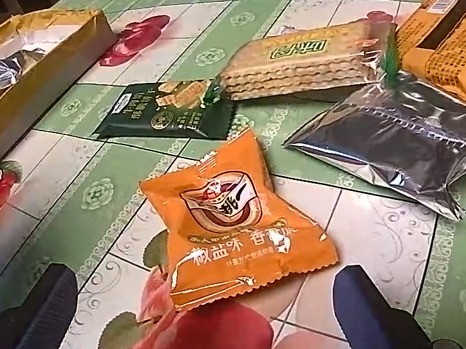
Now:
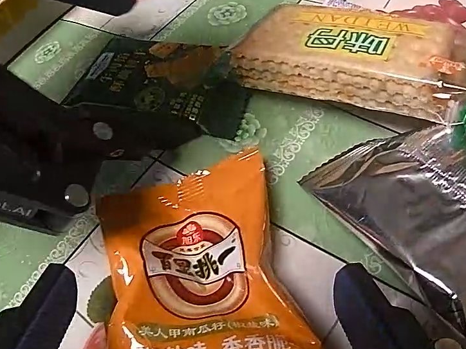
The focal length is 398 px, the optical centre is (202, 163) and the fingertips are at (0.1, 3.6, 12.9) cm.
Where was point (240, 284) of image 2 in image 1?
[255, 207]
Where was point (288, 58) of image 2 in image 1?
[260, 68]
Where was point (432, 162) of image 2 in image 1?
[369, 104]
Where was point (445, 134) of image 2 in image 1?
[375, 87]
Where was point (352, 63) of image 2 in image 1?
[304, 59]
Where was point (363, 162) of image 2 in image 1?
[323, 118]
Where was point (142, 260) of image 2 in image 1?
[184, 201]
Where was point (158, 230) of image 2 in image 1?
[190, 191]
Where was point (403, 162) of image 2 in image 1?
[349, 109]
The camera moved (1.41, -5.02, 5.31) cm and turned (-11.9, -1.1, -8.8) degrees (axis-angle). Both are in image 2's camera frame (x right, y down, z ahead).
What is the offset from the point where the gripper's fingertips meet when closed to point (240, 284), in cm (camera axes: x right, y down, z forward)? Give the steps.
Same point in image 1: (255, 207)
Lens distortion: small
Corrected for the turn = (255, 207) rotated by (11.9, 1.1, 8.8) degrees = (262, 133)
Disparity in y = 133 - 284 = -151 px
Pixels from centre = 133 - 163 = -30 px
Depth = (focal length * move down - pixels from centre * move ahead) / disparity = (398 * (-5.02) - (-30) * 5.31) / (-151) = (-1997.96 - (-159.3)) / (-151) = -1838.66 / (-151) = 12.2 cm
Right of the camera = (x - centre x) * depth / focal length = (240 - 202) * 12.2 / 398 = 1.2 cm
Down from the camera = (y - centre y) * depth / focal length = (284 - 163) * 12.2 / 398 = 3.7 cm
From the fingertips = (right, down, depth) - fingertips = (1.2, 3.7, 12.2) - (0.1, 3.6, 12.9) = (1.1, 0.1, -0.7) cm
Between the fingers? yes
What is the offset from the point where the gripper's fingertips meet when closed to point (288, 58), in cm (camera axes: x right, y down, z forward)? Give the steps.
Same point in image 1: (260, 68)
Lens distortion: small
Corrected for the turn = (260, 68) rotated by (11.9, 1.1, 8.8) degrees = (294, -14)
Disparity in y = -14 - 58 = -72 px
Pixels from centre = -14 - 163 = -177 px
Depth = (focal length * move down - pixels from centre * move ahead) / disparity = (398 * (-5.02) - (-177) * 5.31) / (-72) = (-1997.96 - (-939.87)) / (-72) = -1058.09 / (-72) = 14.7 cm
Right of the camera ≈ 3.3 cm
Down from the camera ≈ -4.1 cm
From the fingertips = (right, down, depth) - fingertips = (3.3, -4.1, 14.7) - (0.1, 3.6, 12.9) = (3.2, -7.7, 1.8) cm
Between the fingers? no
